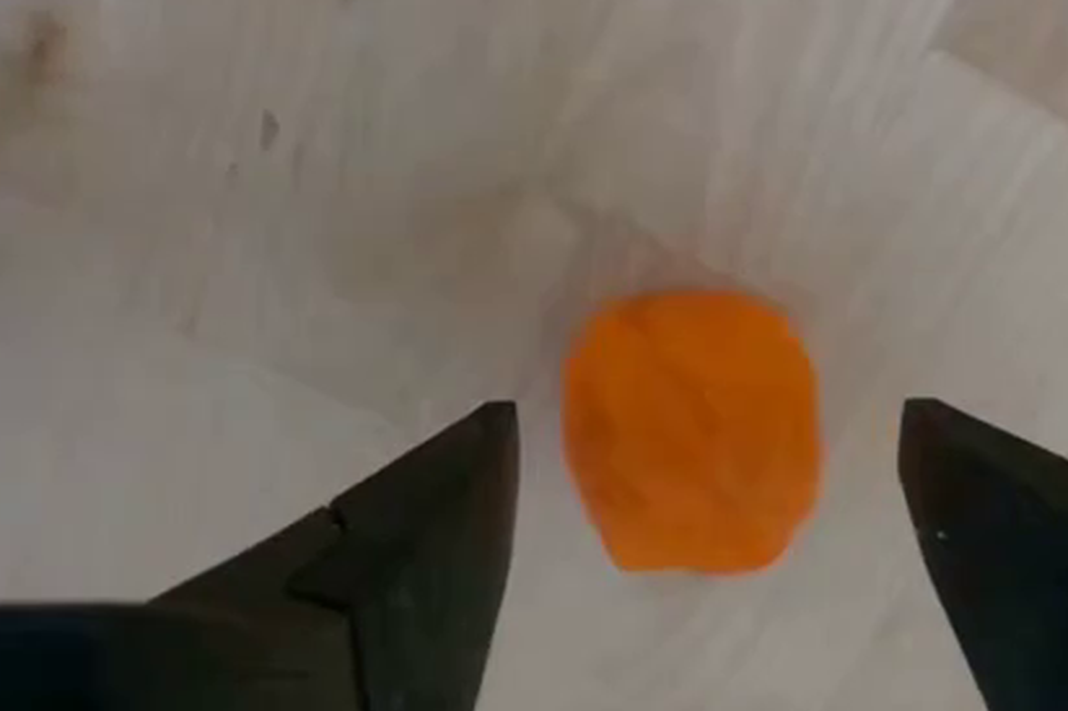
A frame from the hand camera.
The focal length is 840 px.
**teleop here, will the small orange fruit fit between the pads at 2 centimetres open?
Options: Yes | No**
No

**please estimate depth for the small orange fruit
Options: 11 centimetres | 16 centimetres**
11 centimetres

